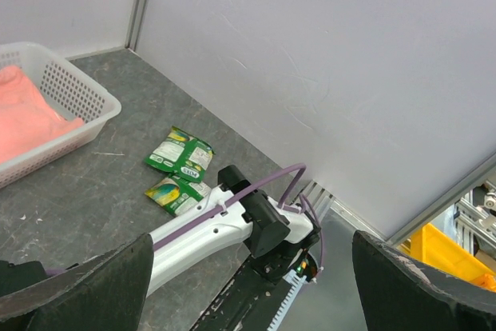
The green bag @ (183, 155) less wide than 5 centimeters? (Y/N) -> N
